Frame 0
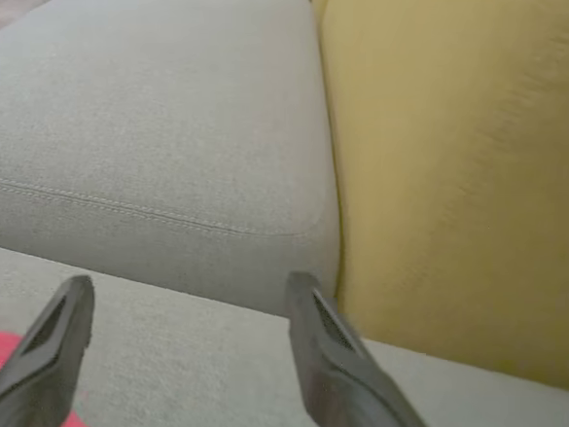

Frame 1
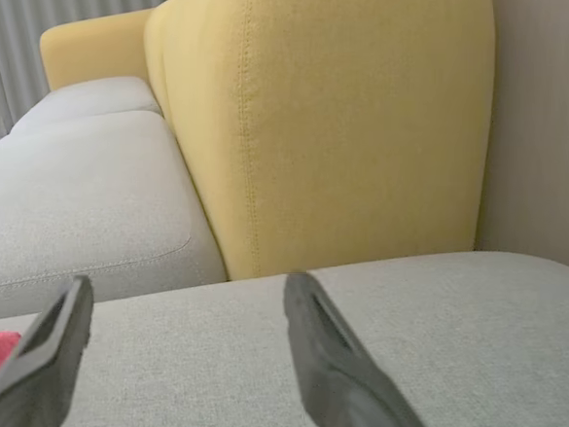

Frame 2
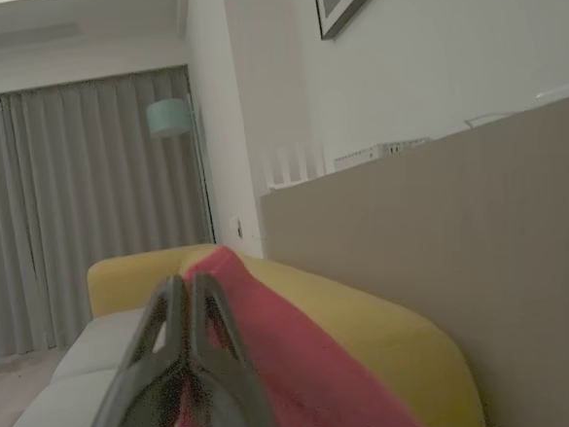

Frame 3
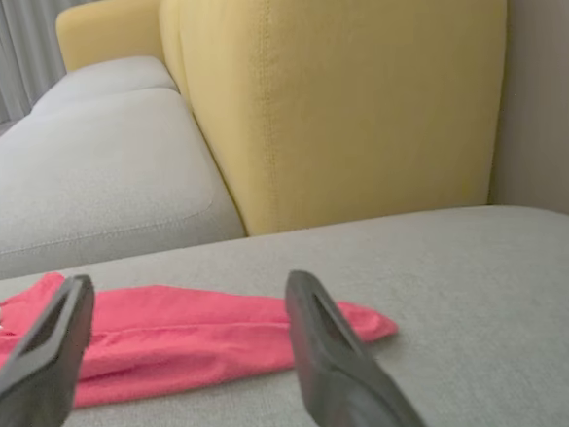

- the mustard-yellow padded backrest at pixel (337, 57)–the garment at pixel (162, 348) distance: 396 mm
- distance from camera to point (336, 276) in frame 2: 1189 mm
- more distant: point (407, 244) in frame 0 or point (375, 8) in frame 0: point (375, 8) in frame 0
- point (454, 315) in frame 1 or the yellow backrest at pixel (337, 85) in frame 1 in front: point (454, 315) in frame 1
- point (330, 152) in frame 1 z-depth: 548 mm
